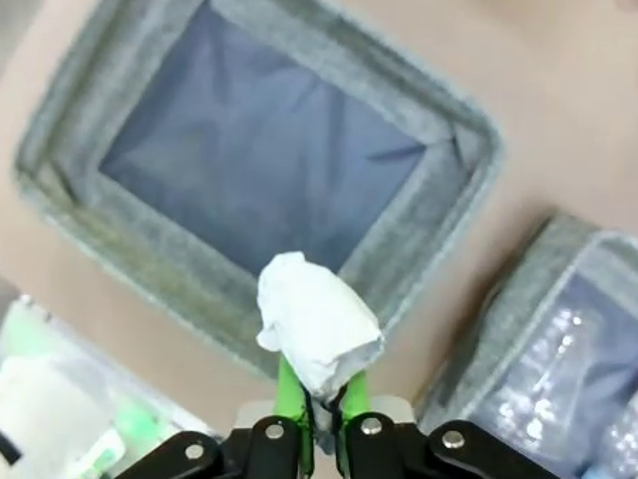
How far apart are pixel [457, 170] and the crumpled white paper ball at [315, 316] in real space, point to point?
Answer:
About 272 mm, straight-line.
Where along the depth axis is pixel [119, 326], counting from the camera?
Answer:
That's 413 mm.
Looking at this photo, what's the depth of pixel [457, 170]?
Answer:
Pixel [457, 170] sits about 370 mm away.
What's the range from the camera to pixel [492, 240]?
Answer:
389 mm, roughly.
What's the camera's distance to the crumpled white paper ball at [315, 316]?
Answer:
Roughly 127 mm.
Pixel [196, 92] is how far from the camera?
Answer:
That's 382 mm.
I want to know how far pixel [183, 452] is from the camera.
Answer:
Roughly 100 mm.
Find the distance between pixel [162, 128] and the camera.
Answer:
It's 387 mm away.
